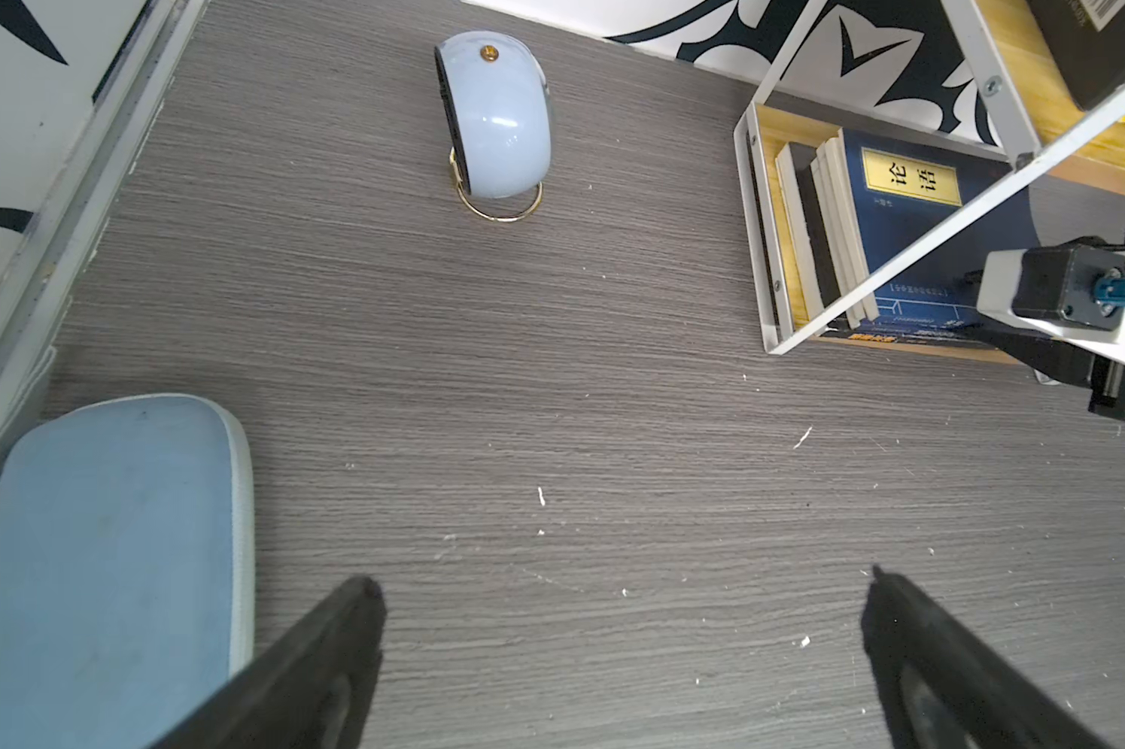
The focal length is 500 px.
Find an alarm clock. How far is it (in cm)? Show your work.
Position in the image: (490, 74)
Opposite edges: (450, 132), (550, 118)
Span in the image = √((550 - 450)² + (132 - 118)²) = 101 px
Physical span ≈ 5.6 cm
Distance = focal length · physical span / span in the image = 500 · 5.6 / 101 = 27.7 cm
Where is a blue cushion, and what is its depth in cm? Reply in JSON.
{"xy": [108, 619], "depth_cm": 18.6}
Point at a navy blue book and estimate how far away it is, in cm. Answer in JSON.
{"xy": [911, 183], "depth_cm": 34.9}
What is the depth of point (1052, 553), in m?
0.381
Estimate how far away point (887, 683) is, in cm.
9.0
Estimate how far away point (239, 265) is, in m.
0.287
